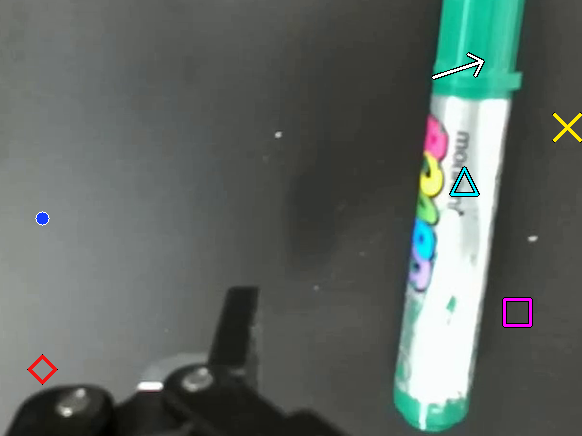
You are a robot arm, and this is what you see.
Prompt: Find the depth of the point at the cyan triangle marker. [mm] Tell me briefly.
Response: Close to 151mm.

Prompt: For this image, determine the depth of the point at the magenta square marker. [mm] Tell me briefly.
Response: That's 184mm.

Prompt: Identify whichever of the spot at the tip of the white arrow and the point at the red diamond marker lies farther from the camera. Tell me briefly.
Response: The point at the red diamond marker is farther.

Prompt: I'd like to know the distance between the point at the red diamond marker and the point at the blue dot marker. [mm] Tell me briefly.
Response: approx 44mm

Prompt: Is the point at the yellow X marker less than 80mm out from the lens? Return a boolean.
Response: false

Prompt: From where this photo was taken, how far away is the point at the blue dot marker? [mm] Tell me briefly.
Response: Around 171mm.

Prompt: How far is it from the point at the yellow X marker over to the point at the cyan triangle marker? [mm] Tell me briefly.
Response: Somewhere around 34mm.

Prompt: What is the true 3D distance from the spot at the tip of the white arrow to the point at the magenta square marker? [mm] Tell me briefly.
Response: approx 74mm

